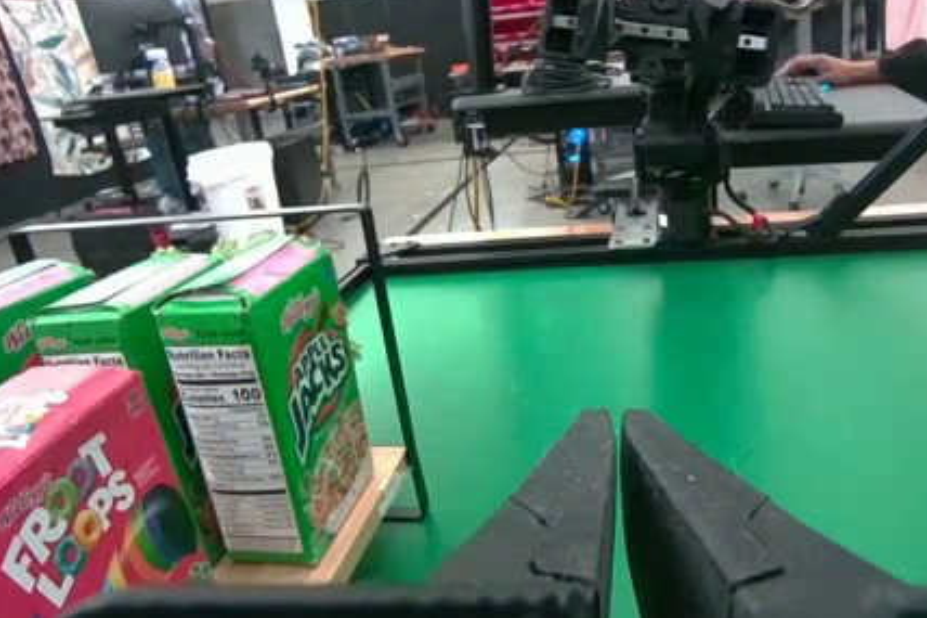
**Question:** Given that the pink-red box located at <22, 515> won't move, must the green cereal box located at <254, 319> go left or right to reach it?
**Answer:** Left.

**Question:** Looking from the pink-red box located at <22, 515> in the image, is the green cereal box located at <254, 319> up or down?
**Answer:** Up.

**Question:** The pink-red box located at <22, 515> is staying where it is; to get the green cereal box located at <254, 319> there, must it go farther from the camera or closer to it?
**Answer:** Closer.

**Question:** Would the gripper, opening to 17 cm, be wide enough for the green cereal box located at <254, 319>? Reply YES or NO.
**Answer:** YES.

